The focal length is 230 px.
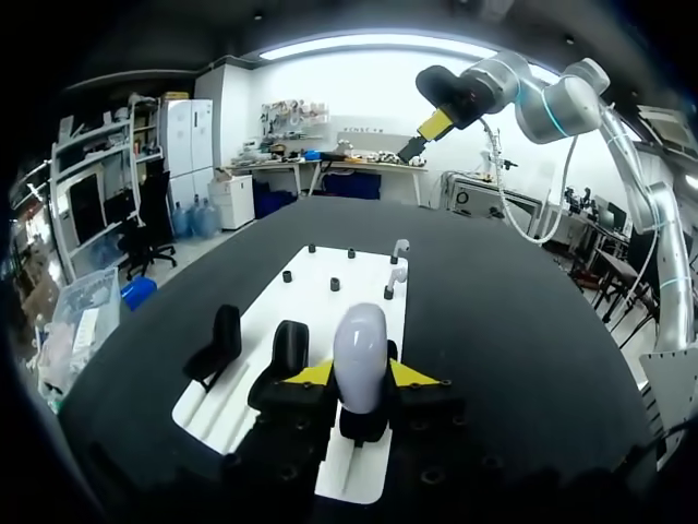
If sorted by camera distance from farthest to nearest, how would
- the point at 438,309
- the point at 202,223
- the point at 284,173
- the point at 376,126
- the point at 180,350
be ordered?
the point at 284,173 > the point at 376,126 > the point at 202,223 > the point at 438,309 > the point at 180,350

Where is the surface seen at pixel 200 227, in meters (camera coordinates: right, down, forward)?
(-1.965, -0.561, 2.194)

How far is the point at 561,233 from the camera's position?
2.45m

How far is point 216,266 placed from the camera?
0.30 metres

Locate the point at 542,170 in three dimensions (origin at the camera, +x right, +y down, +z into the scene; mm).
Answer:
(2272, -1328, 2065)

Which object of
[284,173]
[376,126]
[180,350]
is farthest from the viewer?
[284,173]

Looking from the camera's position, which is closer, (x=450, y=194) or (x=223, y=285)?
(x=223, y=285)

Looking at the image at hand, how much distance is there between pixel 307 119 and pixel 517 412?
352.5 cm

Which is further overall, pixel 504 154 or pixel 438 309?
pixel 504 154

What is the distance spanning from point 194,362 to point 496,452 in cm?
22.8

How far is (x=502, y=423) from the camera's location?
0.13 m

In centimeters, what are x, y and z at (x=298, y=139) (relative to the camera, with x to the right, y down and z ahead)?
(-95.6, -194.3, 279.7)

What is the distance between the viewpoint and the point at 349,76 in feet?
7.42

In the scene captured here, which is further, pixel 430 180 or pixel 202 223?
pixel 430 180

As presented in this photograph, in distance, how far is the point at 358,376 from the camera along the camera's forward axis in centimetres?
8.5

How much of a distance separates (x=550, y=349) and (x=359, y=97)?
3.29m

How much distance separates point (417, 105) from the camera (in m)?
2.30

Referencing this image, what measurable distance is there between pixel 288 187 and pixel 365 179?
115.6 centimetres

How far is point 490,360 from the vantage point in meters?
0.19

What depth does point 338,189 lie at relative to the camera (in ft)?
8.77

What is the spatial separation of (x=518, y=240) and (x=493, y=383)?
466 millimetres

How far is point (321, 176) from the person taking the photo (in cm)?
262.0

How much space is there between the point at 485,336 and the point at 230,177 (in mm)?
2792
